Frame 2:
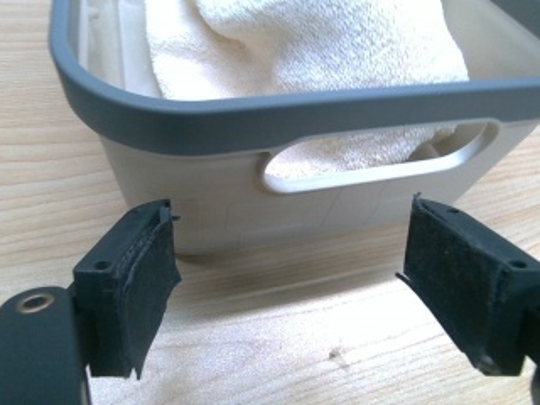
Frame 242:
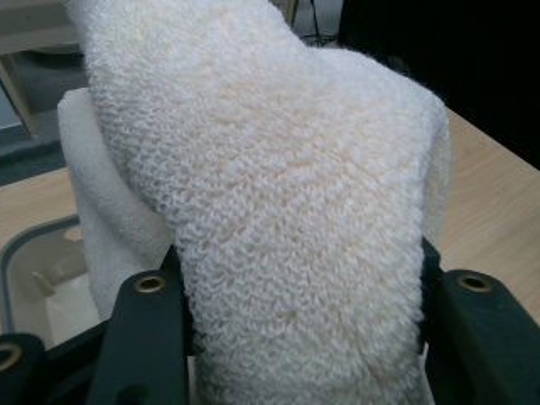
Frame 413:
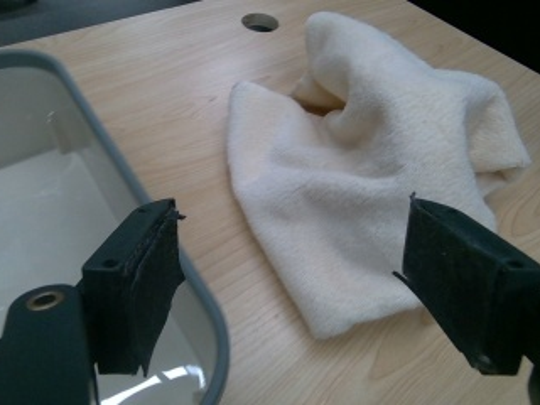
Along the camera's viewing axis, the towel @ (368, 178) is 26.3 centimeters out.
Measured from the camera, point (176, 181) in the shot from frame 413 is 29.8 centimeters away.
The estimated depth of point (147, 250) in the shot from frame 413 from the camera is 7.8 centimeters.
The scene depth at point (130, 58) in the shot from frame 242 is 8.1 centimeters.
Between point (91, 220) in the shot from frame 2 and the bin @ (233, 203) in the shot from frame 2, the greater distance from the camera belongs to point (91, 220) in the shot from frame 2.
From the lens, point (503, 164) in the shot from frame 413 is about 28.3 centimeters away.
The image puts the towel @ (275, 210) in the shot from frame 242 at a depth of 7.2 centimeters.
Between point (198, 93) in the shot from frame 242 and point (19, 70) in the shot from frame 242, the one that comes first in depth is point (198, 93) in the shot from frame 242.
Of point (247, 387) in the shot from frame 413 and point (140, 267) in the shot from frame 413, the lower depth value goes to point (140, 267) in the shot from frame 413.
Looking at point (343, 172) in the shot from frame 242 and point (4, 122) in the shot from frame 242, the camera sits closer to point (343, 172) in the shot from frame 242.
